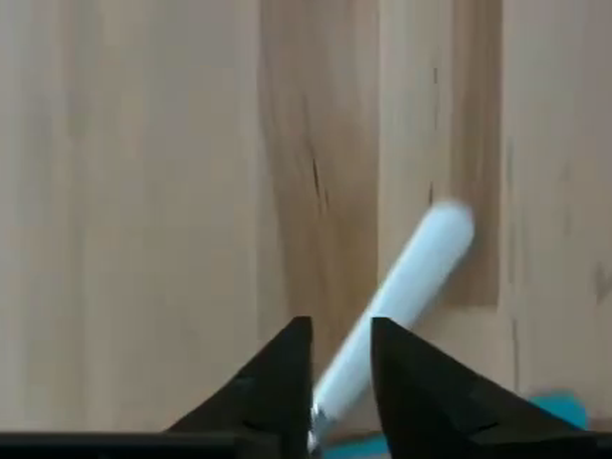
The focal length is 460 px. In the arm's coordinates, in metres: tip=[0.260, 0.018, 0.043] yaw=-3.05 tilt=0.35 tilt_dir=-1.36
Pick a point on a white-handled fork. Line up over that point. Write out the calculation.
White-handled fork: at (408, 285)
Spot straight below the gripper: (340, 312)
Error right in the image ≈ 0.024 m
Error up in the image ≈ 0.009 m
Image right, in the arm's axes = (cos(yaw), sin(yaw)) = (cos(-3.05), sin(-3.05)) = (-0.996, -0.091)
Image up, in the arm's axes = (-sin(yaw), cos(yaw)) = (0.091, -0.996)
Move = error right × image right + error up × image up = 0.024 × (-0.996, -0.091) + 0.009 × (0.091, -0.996) = (-0.023, -0.011) m
New position = tip + move = (0.260, 0.018) + (-0.023, -0.011) = (0.237, 0.007) m
Distance to move = √((-0.023)² + (-0.011)²) = 0.025 m
Lined up before moving (within 0.02 m)? 0.025 ≥ 0.02, so no
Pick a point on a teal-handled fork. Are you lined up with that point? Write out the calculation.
Teal-handled fork: at (568, 407)
Spot straight below the gripper: (340, 312)
Error right in the image ≈ 0.081 m
Error up in the image ≈ -0.035 m
Image right, in the arm's axes = (cos(yaw), sin(yaw)) = (cos(-3.05), sin(-3.05)) = (-0.996, -0.091)
Image up, in the arm's axes = (-sin(yaw), cos(yaw)) = (0.091, -0.996)
Move = error right × image right + error up × image up = 0.081 × (-0.996, -0.091) + (-0.035) × (0.091, -0.996) = (-0.084, 0.027) m
New position = tip + move = (0.260, 0.018) + (-0.084, 0.027) = (0.176, 0.045) m
Distance to move = √((-0.084)² + 0.027²) = 0.088 m
Lined up (within 0.02 m)? 0.088 ≥ 0.02, so no
